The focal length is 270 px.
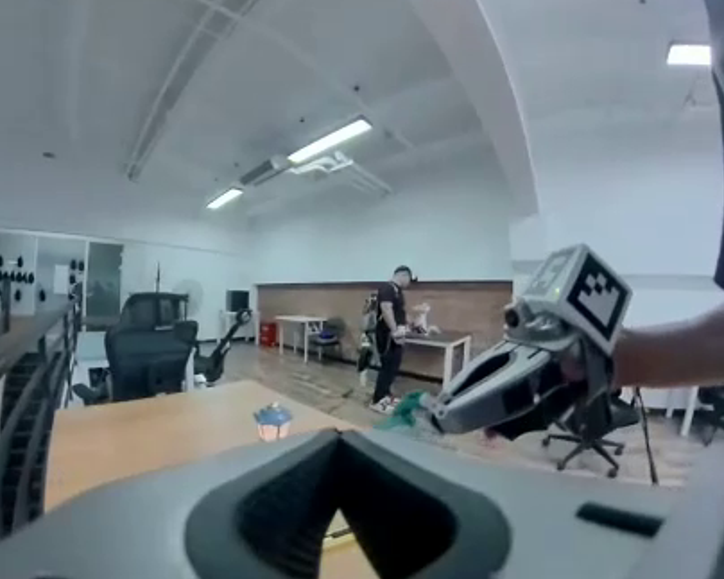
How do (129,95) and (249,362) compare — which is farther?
(249,362)

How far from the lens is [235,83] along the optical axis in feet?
7.63

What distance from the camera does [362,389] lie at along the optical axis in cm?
317.6

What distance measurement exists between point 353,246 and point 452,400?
13.748ft

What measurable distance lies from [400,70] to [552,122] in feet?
6.04

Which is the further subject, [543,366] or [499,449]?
[499,449]

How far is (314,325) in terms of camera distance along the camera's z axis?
15.210ft

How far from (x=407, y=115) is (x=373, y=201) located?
1.45 m

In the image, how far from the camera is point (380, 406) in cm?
266.3

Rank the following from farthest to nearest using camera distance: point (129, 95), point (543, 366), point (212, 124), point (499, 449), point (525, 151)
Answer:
1. point (212, 124)
2. point (129, 95)
3. point (499, 449)
4. point (525, 151)
5. point (543, 366)

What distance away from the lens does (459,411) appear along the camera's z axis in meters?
0.18

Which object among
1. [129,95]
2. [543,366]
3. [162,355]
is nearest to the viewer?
[543,366]

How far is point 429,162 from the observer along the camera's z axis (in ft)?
12.02

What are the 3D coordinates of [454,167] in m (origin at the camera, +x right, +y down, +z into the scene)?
(1.283, -1.677, 3.480)

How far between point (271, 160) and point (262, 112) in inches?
24.49

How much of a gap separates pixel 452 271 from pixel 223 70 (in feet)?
11.66

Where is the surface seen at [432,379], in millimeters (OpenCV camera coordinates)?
(982, 1227, 3565)

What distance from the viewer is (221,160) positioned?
3920 millimetres

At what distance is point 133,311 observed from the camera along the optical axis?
3.215 ft

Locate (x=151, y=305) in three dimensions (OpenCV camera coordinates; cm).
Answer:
(-96.2, 7.1, 103.0)

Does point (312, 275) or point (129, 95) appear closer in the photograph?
point (129, 95)

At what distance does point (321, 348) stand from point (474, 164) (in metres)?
3.67

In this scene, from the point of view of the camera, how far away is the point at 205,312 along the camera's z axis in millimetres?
4918
